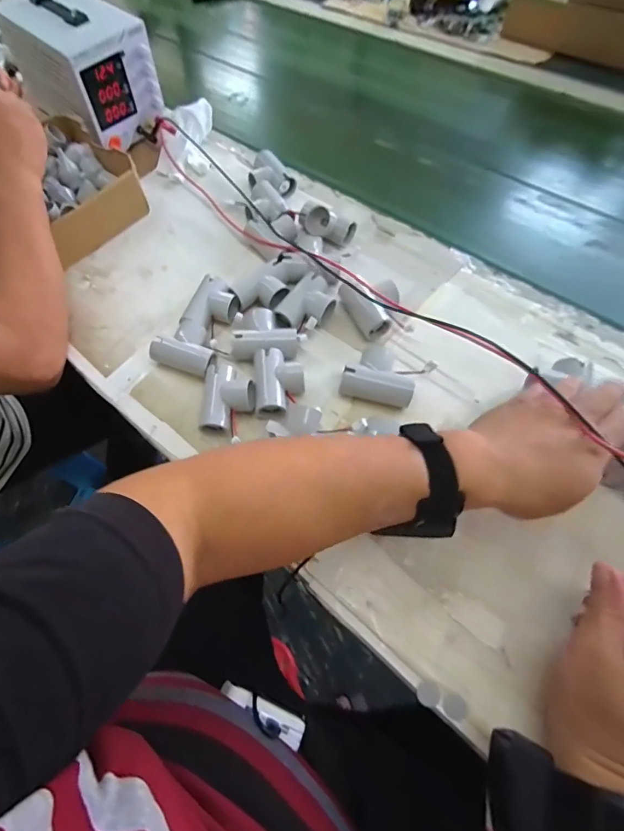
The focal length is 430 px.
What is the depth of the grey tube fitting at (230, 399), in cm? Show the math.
Endpoints: (222, 357), (222, 432)
Physical span ≈ 8.1 cm
Apparent span = 432 − 357 = 75 px
Distance = focal length × physical span ÷ apparent span = 430 × 8.1 ÷ 75 = 46.4 cm
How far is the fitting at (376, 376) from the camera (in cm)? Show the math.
Endpoints: (343, 369), (415, 387)
Physical span ≈ 8.0 cm
Apparent span = √((415 − 343)² + (387 − 369)²) = 74 px
Distance = focal length × physical span ÷ apparent span = 430 × 8.0 ÷ 74 = 46.5 cm
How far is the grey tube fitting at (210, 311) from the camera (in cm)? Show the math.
Endpoints: (225, 281), (186, 343)
Physical span ≈ 8.8 cm
Apparent span = √((225 − 186)² + (343 − 281)²) = 73 px
Distance = focal length × physical span ÷ apparent span = 430 × 8.8 ÷ 73 = 51.8 cm
